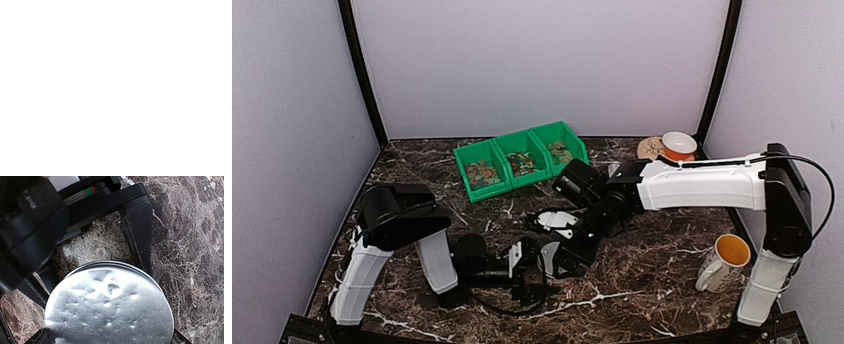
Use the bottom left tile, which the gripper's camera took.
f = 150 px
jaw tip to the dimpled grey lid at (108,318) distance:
0.023 meters
